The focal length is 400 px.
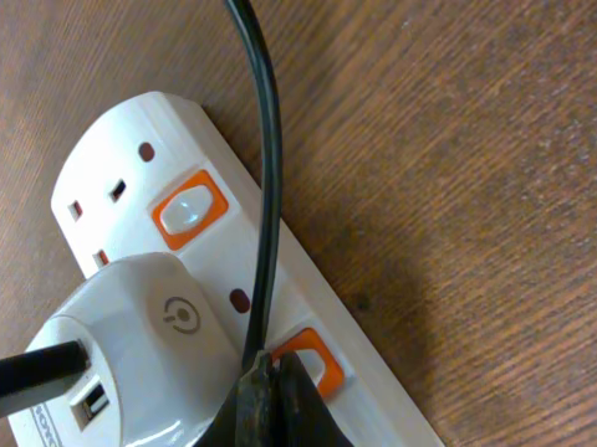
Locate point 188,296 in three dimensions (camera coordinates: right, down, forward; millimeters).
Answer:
(-26, 17, 96)

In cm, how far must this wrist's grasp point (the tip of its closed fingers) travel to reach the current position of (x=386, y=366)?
3.2

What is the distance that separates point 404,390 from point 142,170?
0.325ft

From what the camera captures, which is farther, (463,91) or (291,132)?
(291,132)

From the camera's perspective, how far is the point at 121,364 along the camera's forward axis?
0.262ft

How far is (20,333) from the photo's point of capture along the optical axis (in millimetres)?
216

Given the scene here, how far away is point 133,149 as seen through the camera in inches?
4.92

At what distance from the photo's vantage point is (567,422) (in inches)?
3.68

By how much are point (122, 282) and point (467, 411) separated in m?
0.09

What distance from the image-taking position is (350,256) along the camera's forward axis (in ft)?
0.38

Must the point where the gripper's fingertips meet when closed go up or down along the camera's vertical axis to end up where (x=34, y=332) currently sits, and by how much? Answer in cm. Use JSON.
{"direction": "down", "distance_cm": 2.4}

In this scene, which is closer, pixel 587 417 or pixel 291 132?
pixel 587 417

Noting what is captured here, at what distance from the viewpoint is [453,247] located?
10.4 centimetres

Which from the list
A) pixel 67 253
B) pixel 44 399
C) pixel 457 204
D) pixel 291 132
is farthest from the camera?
pixel 67 253

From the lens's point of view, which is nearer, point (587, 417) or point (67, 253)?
point (587, 417)

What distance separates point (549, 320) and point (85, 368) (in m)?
0.10

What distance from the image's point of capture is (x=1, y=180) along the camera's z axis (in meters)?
0.22

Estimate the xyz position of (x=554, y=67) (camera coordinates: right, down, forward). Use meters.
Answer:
(0.057, -0.035, 0.092)

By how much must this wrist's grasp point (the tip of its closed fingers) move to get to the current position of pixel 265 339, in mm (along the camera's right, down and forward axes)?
(-3, -6, 4)

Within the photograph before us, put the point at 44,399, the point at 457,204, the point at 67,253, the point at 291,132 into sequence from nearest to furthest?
the point at 44,399
the point at 457,204
the point at 291,132
the point at 67,253

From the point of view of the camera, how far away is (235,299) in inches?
4.25

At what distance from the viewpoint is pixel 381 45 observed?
0.11 m

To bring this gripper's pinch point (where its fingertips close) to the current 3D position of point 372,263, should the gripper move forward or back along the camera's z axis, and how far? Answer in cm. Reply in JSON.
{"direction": "forward", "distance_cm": 1.9}

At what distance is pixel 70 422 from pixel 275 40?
4.67 inches

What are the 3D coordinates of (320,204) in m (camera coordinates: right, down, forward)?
(0.006, -0.006, 0.121)

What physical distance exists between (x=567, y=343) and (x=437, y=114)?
61 mm
